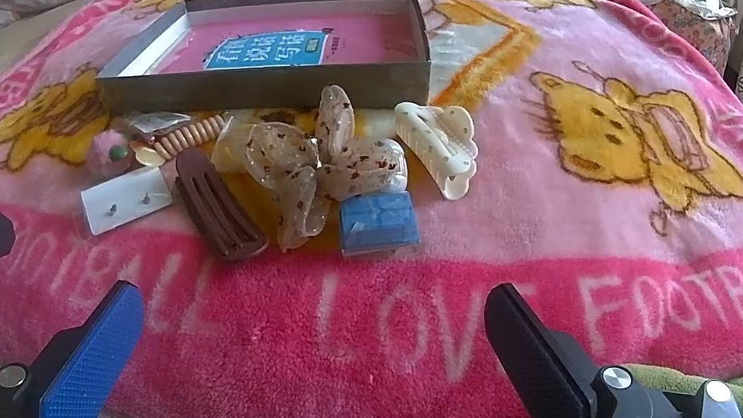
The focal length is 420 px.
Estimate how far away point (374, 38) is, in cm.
43.9
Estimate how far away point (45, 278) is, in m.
0.248
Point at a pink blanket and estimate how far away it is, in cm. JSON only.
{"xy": [628, 194], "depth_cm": 24.0}
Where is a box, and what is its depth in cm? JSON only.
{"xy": [250, 49], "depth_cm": 44.0}
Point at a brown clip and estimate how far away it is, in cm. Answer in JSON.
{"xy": [227, 229], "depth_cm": 25.4}
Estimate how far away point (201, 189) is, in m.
0.277
